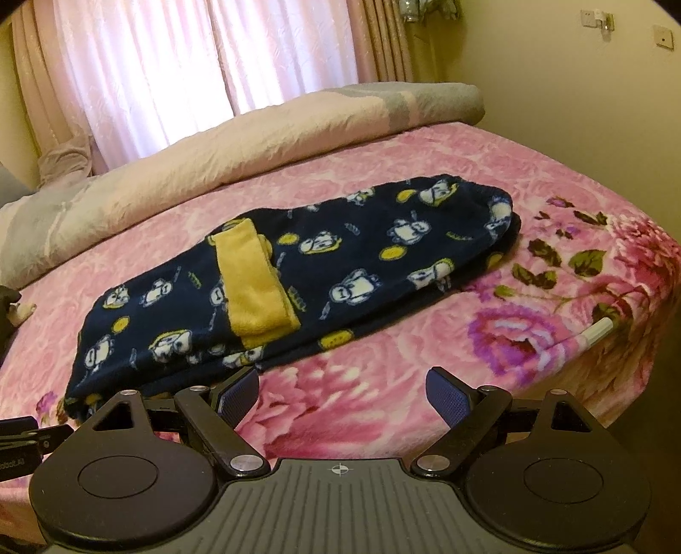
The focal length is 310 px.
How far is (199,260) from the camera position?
384mm

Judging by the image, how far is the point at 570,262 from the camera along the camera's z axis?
318 millimetres

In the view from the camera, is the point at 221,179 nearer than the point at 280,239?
No

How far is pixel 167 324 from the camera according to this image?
0.320 m

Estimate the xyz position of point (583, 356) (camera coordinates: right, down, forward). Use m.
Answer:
(0.247, 0.062, 0.241)

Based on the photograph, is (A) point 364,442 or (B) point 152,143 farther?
(B) point 152,143

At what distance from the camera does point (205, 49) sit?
1.347m

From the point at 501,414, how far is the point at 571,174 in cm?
67.0

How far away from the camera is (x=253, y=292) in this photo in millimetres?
322

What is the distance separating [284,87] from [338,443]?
6.517 feet

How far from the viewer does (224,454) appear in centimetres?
6.0

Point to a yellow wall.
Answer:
(596, 106)

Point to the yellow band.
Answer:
(255, 290)

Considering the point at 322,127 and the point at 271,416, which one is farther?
the point at 322,127

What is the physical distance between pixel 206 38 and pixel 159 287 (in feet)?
5.989

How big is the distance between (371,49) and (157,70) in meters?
1.317

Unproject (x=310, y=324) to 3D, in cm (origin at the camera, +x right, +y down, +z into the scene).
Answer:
(-2.3, 2.9, 30.5)

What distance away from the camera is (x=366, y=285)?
336 mm

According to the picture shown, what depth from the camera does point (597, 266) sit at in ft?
0.982
